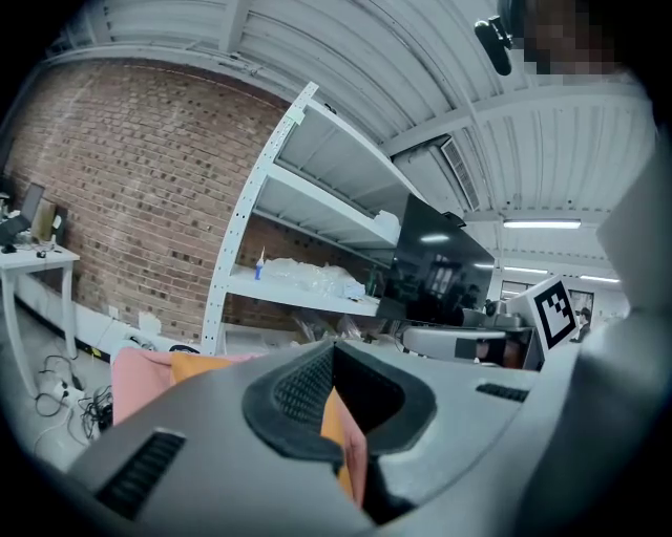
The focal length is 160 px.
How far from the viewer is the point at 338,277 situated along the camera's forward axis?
40.65 inches

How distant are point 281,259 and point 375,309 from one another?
2.159ft

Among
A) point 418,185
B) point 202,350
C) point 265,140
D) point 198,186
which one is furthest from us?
point 418,185

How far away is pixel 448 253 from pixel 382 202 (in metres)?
0.673

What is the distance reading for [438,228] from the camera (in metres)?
0.869

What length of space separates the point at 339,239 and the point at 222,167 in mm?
1043

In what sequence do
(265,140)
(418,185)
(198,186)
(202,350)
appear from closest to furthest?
(202,350), (198,186), (265,140), (418,185)

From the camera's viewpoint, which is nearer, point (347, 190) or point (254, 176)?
point (254, 176)

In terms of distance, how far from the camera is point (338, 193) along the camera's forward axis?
1324mm

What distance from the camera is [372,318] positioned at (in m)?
1.801

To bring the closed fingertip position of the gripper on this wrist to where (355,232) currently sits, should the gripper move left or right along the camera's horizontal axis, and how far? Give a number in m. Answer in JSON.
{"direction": "right", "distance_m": 0.112}

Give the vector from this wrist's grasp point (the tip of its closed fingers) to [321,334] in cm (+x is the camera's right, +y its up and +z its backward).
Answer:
(-8.0, -32.3, -71.5)

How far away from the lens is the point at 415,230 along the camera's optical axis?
2.693 ft

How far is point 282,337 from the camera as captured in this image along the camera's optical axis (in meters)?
1.057

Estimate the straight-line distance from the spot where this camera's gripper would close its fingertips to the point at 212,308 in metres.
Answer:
0.518

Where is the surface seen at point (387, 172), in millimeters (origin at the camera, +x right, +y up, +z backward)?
(325, 572, -863)

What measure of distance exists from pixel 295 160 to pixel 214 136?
25.41 inches

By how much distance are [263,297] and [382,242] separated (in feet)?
2.465

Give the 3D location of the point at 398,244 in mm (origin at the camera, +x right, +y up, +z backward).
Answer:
(335, 110, -798)

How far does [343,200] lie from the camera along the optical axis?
1387 millimetres

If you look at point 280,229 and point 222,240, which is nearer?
point 222,240

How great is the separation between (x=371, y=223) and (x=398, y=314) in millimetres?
525

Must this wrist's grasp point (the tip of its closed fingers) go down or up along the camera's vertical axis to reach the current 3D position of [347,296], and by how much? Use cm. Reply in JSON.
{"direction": "down", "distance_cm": 12.2}

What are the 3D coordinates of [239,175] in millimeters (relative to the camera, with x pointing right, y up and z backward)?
(-678, 644, -944)

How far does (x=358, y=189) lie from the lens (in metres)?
1.183

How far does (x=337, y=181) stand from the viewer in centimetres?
117.0

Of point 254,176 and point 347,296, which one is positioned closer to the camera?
point 254,176
